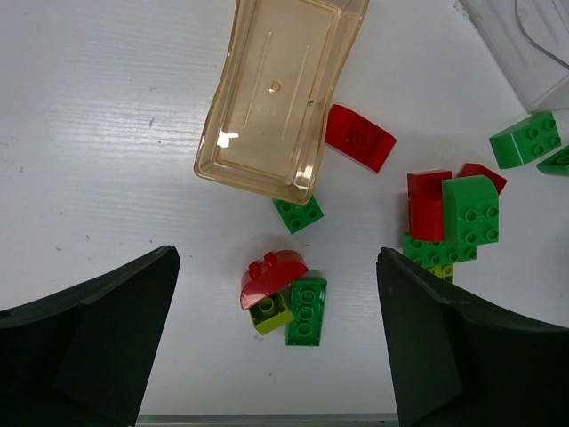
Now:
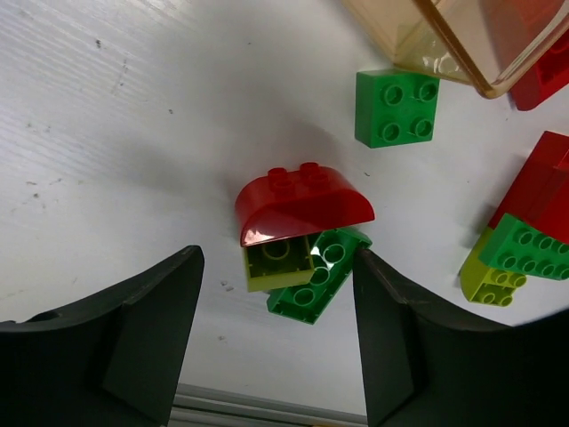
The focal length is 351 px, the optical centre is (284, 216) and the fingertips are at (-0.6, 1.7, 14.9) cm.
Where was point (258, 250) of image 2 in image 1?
[257, 309]
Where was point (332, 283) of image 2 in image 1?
[317, 315]
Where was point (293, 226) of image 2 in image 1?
[265, 290]
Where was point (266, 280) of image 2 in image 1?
[263, 324]
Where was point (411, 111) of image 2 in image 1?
[302, 208]
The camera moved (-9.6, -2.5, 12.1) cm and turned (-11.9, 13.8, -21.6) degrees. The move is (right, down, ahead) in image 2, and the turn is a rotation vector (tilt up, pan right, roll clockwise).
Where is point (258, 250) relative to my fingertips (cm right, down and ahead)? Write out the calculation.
Same point in image 1: (257, 309)
Lens distortion: small
With the camera's turn undone = (257, 309) rotated by (11.9, -13.8, 21.6) degrees = (152, 206)
Shift in x = 152 − 258 = -106 px
Pixels from centre = 152 − 284 = -132 px
Depth = (focal length × move right − pixels from centre × move ahead) ÷ shift = (351 × (-9.6) − (-132) × 12.1) ÷ (-106) = (-3369.6 − (-1597.2)) ÷ (-106) = -1772.4 ÷ (-106) = 16.7 cm
Right of the camera = (x − centre x) × depth ÷ focal length = (258 − 284) × 16.7 ÷ 351 = -1.2 cm
Down from the camera = (y − centre y) × depth ÷ focal length = (250 − 216) × 16.7 ÷ 351 = 1.6 cm
From the fingertips = (right, down, depth) − fingertips = (-1.2, 1.6, 16.7) − (-0.6, 1.7, 14.9) = (-0.6, -0.1, 1.8) cm
Would the fingertips close on that exact spot? maybe
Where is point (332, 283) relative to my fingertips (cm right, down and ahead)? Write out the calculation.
Same point in image 1: (317, 315)
Lens distortion: small
With the camera's turn undone = (317, 315) rotated by (11.9, -13.8, 21.6) degrees = (209, 231)
Shift in x = 209 − 332 = -123 px
Pixels from centre = 209 − 284 = -75 px
Depth = (focal length × move right − pixels from centre × move ahead) ÷ shift = (351 × (-9.6) − (-75) × 12.1) ÷ (-123) = (-3369.6 − (-907.5)) ÷ (-123) = -2462.1 ÷ (-123) = 20.0 cm
Right of the camera = (x − centre x) × depth ÷ focal length = (332 − 284) × 20.0 ÷ 351 = 2.7 cm
Down from the camera = (y − centre y) × depth ÷ focal length = (283 − 216) × 20.0 ÷ 351 = 3.8 cm
From the fingertips = (right, down, depth) − fingertips = (2.7, 3.8, 20.0) − (-0.6, 1.7, 14.9) = (3.3, 2.1, 5.1) cm
Would the fingertips close on that exact spot? no
